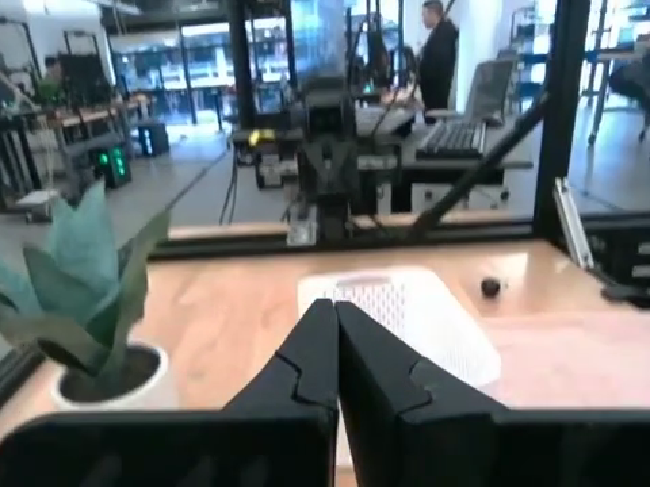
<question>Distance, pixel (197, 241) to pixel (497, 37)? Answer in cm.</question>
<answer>352.3 cm</answer>
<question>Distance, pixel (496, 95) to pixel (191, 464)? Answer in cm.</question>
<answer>300.8 cm</answer>
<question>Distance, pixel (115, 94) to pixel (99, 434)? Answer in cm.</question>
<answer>515.6 cm</answer>
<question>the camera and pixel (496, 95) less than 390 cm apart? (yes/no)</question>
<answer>yes</answer>
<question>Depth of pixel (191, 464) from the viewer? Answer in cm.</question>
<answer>3.6 cm</answer>
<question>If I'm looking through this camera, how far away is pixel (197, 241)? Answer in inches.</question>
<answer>31.8 in</answer>
